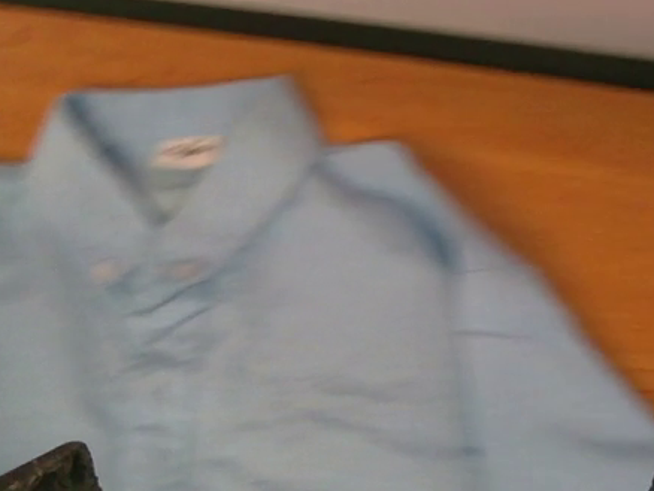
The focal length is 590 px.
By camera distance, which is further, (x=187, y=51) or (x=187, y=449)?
(x=187, y=51)

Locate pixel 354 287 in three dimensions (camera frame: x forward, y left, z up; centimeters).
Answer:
(29.4, -1.4, -2.1)

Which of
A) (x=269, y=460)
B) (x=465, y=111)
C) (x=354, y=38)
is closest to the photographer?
(x=269, y=460)

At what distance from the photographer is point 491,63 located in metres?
0.34

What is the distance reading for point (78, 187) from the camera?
32.7cm

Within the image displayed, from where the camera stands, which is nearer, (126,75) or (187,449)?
(187,449)

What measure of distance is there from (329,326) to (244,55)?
0.18 m

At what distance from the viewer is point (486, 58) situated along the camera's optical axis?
1.130 feet

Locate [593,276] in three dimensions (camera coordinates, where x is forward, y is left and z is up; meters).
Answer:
(0.284, -0.134, -0.016)

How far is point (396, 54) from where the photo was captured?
1.156ft

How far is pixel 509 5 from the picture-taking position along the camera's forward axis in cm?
32.3

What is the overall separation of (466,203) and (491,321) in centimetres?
6.6

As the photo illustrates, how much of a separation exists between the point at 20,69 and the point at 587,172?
0.34 metres

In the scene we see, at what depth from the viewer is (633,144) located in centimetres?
30.5

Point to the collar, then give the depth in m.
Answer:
(179,145), 0.334 m

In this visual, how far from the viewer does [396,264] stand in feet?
0.96

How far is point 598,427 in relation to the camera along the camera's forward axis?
0.825 feet

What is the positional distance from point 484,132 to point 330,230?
10.1 centimetres
